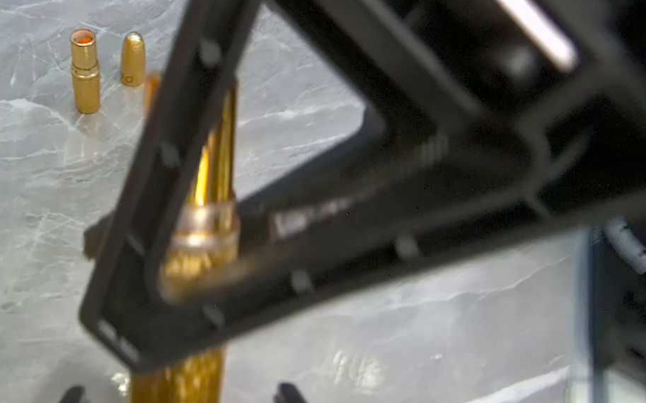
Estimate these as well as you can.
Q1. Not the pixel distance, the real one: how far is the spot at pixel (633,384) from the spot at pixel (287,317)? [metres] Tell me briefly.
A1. Roughly 0.325m.

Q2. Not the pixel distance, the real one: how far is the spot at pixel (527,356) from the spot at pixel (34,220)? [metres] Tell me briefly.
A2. Roughly 0.295m.

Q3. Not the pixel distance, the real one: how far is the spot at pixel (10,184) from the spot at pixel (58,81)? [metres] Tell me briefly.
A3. Roughly 0.092m.

